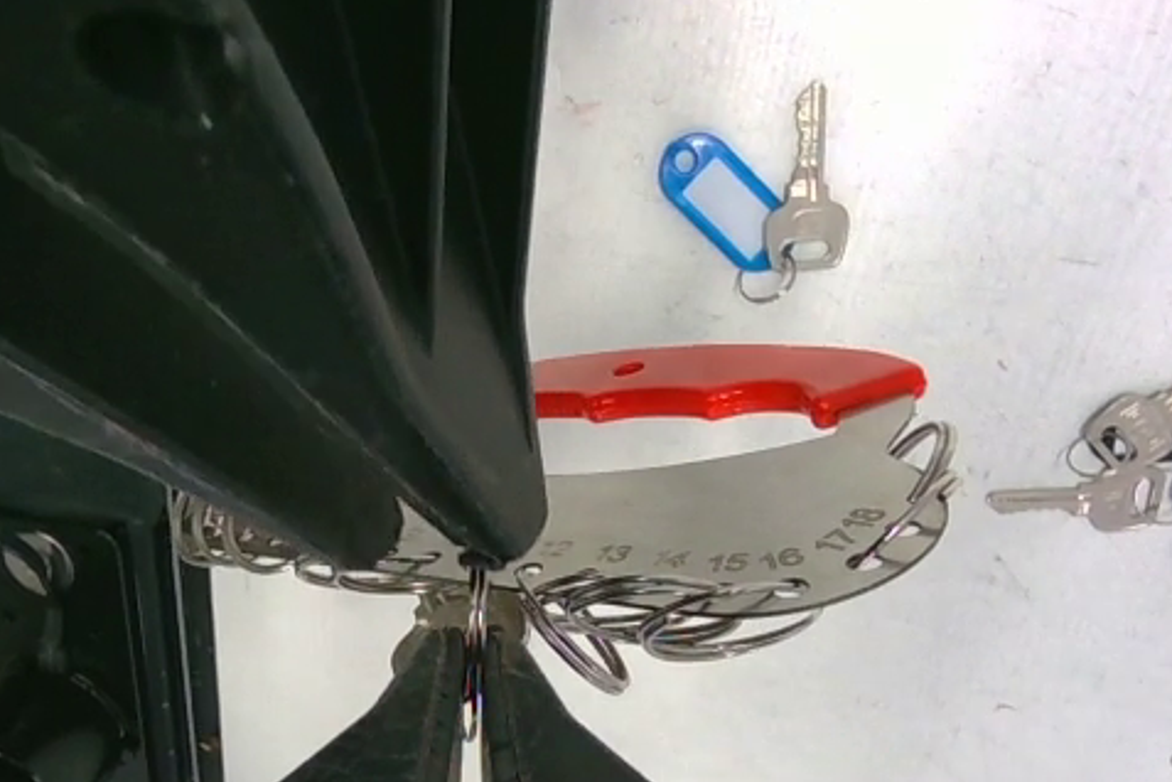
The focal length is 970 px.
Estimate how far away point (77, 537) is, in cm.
38.3
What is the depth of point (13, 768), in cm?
36.6
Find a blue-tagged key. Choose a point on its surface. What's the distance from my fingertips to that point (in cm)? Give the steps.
Where the fingertips would meet: pixel (472, 655), depth ~ 14.9 cm
Blue-tagged key: pixel (706, 180), depth ~ 28.9 cm
Forward = object depth - fingertip depth = 28.9 - 14.9 = 14.0 cm
Right of the fingertips ~ 6.7 cm
Down from the fingertips ~ -12.4 cm
Distance = sqrt(forward**2 + right**2 + down**2) = sqrt(14.0**2 + 6.7**2 + (-12.4)**2) = 19.9 cm
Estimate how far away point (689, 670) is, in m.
0.38
